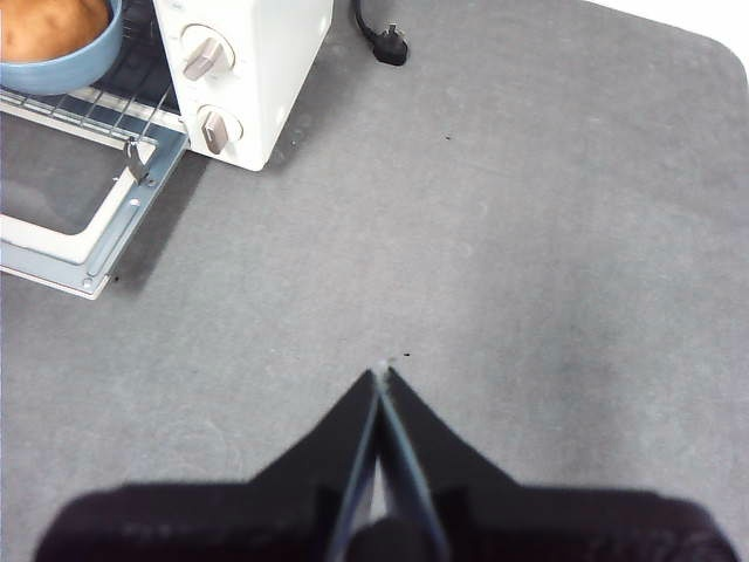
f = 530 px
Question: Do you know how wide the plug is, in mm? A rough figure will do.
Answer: 36

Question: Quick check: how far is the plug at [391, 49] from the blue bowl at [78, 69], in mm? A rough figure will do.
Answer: 326

